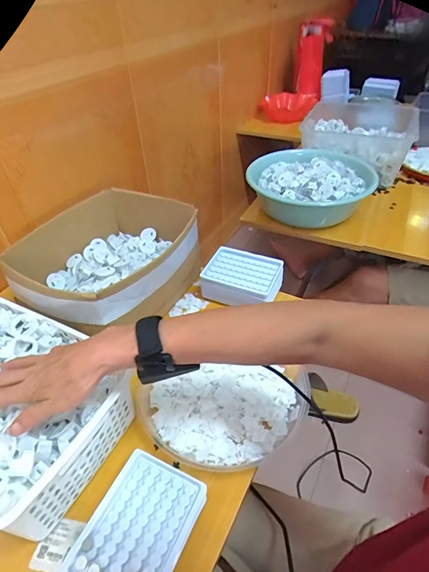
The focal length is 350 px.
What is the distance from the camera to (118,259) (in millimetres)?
636

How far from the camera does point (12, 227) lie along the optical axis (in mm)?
695

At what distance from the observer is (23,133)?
25.85 inches

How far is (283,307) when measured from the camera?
33.0cm

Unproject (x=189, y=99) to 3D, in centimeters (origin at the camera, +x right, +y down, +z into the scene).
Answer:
(-7.7, -58.4, 109.9)

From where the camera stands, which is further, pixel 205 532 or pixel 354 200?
pixel 354 200

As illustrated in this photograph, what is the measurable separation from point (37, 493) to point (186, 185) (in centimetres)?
103.9

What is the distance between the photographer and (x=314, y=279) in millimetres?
1480

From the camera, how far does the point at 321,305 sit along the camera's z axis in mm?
323

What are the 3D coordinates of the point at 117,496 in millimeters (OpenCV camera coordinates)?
(-109, 235, 390)

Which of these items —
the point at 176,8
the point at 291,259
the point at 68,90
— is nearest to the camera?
the point at 68,90

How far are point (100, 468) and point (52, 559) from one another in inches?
3.79

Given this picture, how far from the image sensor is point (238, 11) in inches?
40.69

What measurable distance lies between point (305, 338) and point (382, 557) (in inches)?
7.22

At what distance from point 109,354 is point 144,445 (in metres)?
0.202

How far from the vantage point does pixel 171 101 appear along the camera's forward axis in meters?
1.066

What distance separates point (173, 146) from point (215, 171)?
0.867 feet

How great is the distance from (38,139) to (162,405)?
56.7 cm

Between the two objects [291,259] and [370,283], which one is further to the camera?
[291,259]

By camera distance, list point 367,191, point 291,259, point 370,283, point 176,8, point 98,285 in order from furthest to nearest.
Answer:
point 291,259
point 176,8
point 370,283
point 367,191
point 98,285

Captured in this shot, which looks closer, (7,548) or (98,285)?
(7,548)

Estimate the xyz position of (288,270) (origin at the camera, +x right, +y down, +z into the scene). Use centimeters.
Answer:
(31.5, -6.6, 149.6)

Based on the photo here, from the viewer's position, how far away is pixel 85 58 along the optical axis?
71.6cm
